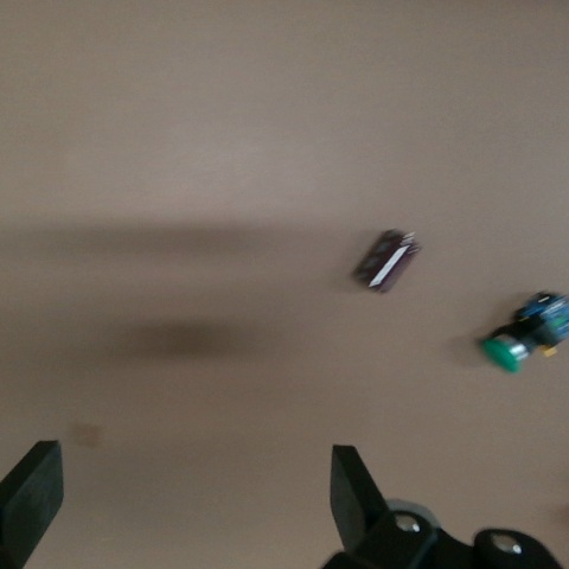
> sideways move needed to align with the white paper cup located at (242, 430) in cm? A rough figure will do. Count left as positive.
no white paper cup visible
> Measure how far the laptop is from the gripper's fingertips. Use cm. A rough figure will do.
not in frame
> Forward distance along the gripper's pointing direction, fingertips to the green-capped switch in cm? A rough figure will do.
25
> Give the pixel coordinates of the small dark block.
(384, 259)
